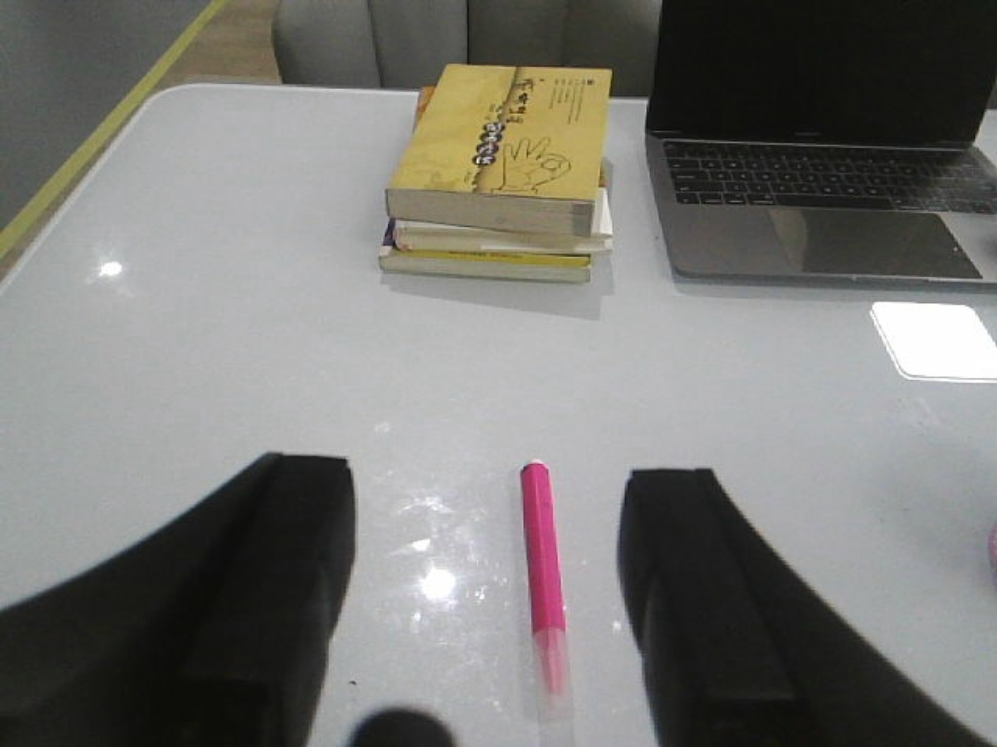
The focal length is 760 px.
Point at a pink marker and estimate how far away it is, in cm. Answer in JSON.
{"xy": [538, 497], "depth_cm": 39.5}
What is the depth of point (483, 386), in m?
0.475
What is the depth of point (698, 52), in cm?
66.3
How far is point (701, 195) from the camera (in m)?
0.629
